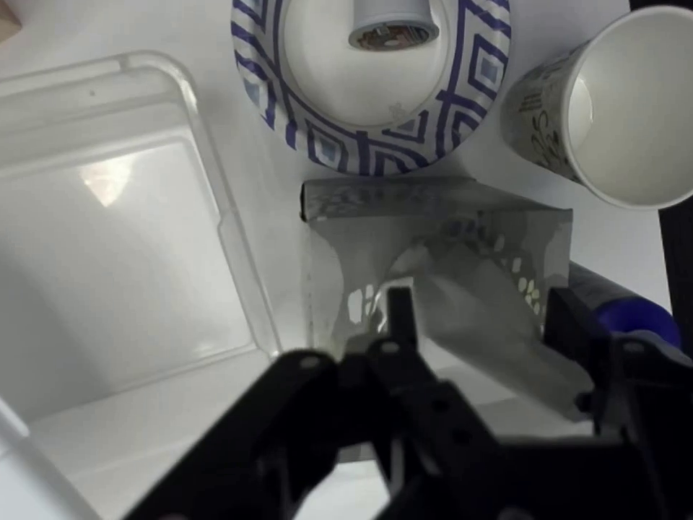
How far does the camera sit from the napkin at (479, 318)?
Answer:
0.183 metres
What is the depth separation between pixel (267, 399) and pixel (468, 132), the farther of the two?
Answer:
0.192 metres
In three-dimensional space, how far apart are the napkin at (479, 318) and pixel (146, 486)?
Answer:
0.196 metres
Distance of pixel (355, 122) from the lens?
Answer:
0.321 metres
Give me the range from the camera to pixel (651, 119).
Answer:
0.281 metres
Camera-to-pixel (283, 482) range?
Answer:
0.100 metres
What distance is pixel (157, 131) from the camera at?
Answer:
0.314 metres
